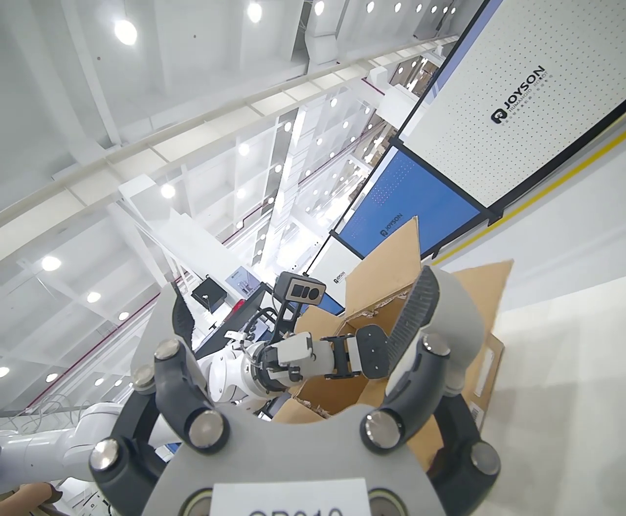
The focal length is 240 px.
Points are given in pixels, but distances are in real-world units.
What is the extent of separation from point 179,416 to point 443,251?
2.88 meters

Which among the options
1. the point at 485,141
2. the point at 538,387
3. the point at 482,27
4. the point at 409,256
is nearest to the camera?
the point at 538,387

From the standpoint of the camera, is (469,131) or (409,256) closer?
(409,256)

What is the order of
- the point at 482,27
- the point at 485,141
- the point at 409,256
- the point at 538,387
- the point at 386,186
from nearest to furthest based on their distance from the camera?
1. the point at 538,387
2. the point at 409,256
3. the point at 482,27
4. the point at 485,141
5. the point at 386,186

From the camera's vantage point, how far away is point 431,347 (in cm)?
7.5

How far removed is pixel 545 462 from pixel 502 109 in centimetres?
217.8

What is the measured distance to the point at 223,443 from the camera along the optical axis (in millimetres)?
61

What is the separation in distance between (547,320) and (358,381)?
0.39m

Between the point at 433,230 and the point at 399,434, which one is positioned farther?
the point at 433,230

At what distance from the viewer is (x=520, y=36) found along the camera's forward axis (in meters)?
1.21

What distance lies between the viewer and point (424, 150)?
2.02 metres

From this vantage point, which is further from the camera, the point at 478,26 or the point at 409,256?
the point at 478,26

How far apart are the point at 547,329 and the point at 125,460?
0.44 m

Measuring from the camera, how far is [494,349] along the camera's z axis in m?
0.31

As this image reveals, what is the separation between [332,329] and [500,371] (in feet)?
1.20

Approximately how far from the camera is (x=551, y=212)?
54.02 inches

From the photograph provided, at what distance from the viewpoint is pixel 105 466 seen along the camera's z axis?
6.1 centimetres

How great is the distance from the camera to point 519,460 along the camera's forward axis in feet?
0.76

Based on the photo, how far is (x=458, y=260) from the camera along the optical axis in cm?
209.8

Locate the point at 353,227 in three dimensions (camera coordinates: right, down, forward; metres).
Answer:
(0.624, -0.468, 3.138)

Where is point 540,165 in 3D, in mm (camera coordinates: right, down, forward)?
(1737, -744, 1599)

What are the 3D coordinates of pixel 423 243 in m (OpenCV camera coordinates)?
(1.341, -0.226, 2.677)

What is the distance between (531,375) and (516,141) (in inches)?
82.80
